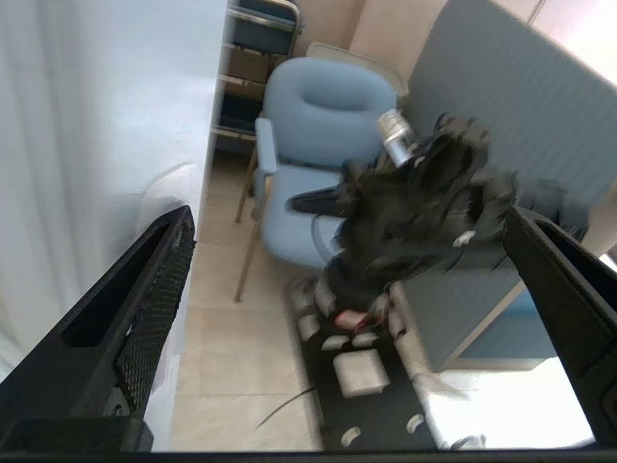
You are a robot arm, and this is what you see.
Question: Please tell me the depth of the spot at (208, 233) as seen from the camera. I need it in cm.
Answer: Estimated at 186.3 cm.

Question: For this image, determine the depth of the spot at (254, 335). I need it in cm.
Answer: 157.4 cm, roughly.

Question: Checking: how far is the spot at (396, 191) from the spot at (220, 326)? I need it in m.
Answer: About 1.234 m, straight-line.

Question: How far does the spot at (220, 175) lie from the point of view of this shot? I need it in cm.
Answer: The spot at (220, 175) sits about 218.4 cm away.

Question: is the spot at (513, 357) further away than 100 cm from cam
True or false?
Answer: True.

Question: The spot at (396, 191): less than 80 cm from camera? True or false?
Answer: True.

